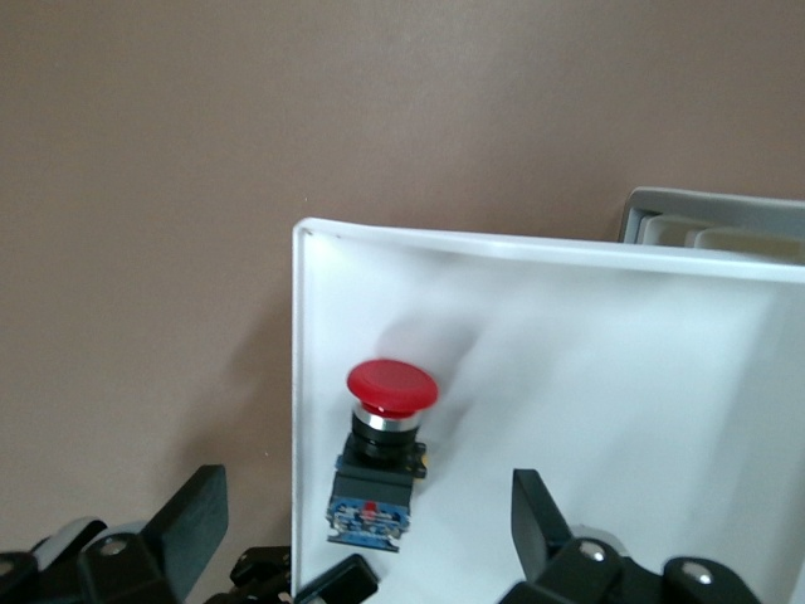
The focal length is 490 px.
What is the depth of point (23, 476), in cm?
44.0
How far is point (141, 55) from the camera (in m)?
0.33
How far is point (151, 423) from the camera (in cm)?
41.3
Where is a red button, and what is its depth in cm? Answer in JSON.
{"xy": [393, 389], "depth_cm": 21.0}
